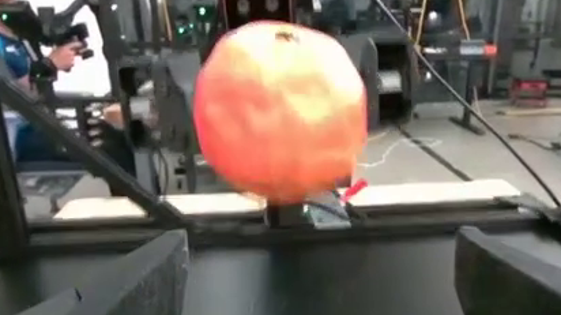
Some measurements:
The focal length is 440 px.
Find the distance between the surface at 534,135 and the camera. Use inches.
149.6 in
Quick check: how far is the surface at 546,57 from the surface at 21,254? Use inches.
186.9 in
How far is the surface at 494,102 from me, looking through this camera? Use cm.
437.0 cm
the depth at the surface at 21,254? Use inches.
22.2 in
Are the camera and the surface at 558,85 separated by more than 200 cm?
yep
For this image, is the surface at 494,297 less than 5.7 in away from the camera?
yep
